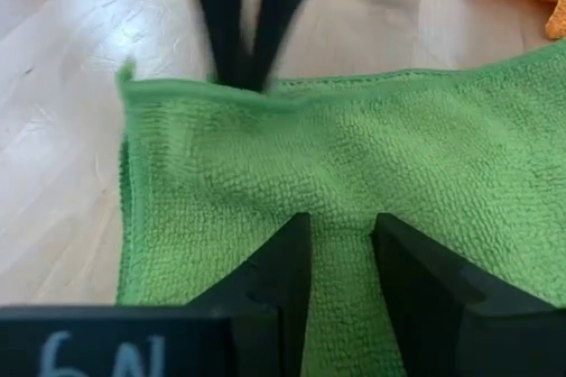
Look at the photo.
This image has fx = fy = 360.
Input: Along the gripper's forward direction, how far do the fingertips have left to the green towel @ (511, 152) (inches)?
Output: Something like 0.6 in.
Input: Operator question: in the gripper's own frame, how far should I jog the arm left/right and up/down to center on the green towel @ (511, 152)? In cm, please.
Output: The gripper should go 5.2 cm to the right and 2.2 cm up.
